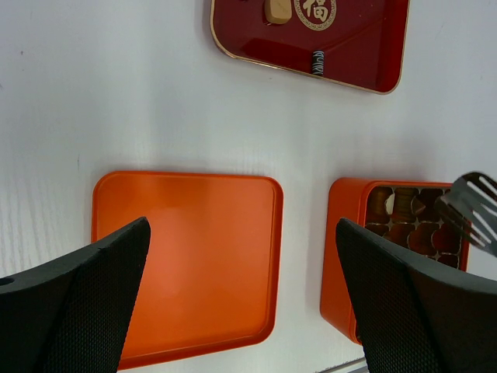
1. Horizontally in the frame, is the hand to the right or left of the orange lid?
right
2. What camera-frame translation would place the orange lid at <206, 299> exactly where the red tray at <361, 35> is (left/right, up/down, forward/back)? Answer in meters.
right: 0.179m; up: 0.298m; forward: 0.044m
